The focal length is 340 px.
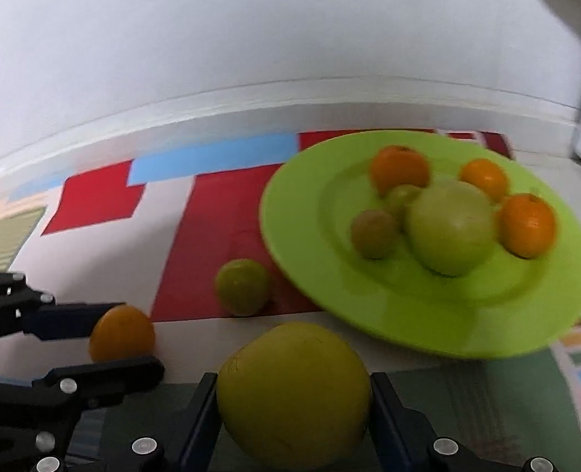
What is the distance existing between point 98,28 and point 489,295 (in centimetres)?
37.1

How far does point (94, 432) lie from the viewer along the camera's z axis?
0.122 m

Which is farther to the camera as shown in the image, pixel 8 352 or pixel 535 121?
pixel 535 121

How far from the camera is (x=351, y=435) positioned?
85 millimetres

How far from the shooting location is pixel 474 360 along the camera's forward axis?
0.137 m

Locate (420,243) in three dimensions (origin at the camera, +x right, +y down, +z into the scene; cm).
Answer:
(6.4, 0.3, 16.2)

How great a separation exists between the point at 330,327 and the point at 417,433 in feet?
0.287

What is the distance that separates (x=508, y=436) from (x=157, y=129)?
13.58 inches

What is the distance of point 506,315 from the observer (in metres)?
0.141

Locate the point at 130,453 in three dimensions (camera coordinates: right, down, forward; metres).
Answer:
(-0.039, 0.050, 0.063)

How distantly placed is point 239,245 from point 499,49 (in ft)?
1.014

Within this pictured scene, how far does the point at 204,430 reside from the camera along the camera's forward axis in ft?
0.271

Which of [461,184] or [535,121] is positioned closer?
[461,184]

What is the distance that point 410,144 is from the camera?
10.72 inches

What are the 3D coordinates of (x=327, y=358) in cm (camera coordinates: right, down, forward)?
(1.0, 3.4, 9.1)

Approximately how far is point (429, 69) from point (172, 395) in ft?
1.079

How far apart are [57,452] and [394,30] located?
353 millimetres

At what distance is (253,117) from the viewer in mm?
297

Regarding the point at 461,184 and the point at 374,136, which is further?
the point at 374,136

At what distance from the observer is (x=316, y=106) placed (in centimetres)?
29.2

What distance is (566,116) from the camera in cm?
28.7

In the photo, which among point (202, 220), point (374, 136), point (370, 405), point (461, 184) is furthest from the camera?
point (374, 136)

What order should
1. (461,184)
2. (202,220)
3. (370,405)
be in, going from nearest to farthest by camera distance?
(370,405), (461,184), (202,220)
